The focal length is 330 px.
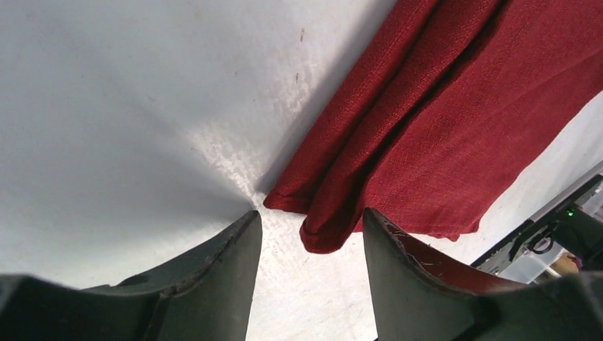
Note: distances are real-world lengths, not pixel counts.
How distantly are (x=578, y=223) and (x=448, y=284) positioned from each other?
58.0cm

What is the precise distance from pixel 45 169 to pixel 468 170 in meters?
0.241

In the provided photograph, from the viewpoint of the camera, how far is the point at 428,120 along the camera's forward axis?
0.553ft

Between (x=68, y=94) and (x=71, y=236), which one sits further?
(x=71, y=236)

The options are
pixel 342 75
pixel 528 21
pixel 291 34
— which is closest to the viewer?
pixel 291 34

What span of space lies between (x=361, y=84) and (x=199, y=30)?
0.208 ft

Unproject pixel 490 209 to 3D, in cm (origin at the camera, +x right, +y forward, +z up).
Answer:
(19.4, 33.2, -4.0)

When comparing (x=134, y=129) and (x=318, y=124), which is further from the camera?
(x=318, y=124)

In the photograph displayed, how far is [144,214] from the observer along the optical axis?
0.393ft

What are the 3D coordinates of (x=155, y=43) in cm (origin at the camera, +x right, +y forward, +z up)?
(-3.9, 9.0, 3.4)

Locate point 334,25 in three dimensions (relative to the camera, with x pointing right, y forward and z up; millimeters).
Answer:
(12, 115, 50)

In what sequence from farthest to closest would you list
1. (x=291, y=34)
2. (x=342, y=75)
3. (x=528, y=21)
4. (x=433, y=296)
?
(x=528, y=21) > (x=342, y=75) > (x=291, y=34) > (x=433, y=296)

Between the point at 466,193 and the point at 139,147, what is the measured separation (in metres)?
0.240

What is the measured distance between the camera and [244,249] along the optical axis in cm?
12.6

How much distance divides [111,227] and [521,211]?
0.457 metres

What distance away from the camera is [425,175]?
0.670 feet

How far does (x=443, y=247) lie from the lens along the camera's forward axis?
32.2 cm

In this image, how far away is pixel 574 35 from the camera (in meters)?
0.192

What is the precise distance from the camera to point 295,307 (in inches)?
9.05

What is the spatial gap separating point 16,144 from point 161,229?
54 millimetres

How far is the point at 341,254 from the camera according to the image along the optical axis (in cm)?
21.7

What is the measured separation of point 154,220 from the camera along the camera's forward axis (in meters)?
0.124

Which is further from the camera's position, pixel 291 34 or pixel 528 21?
pixel 528 21
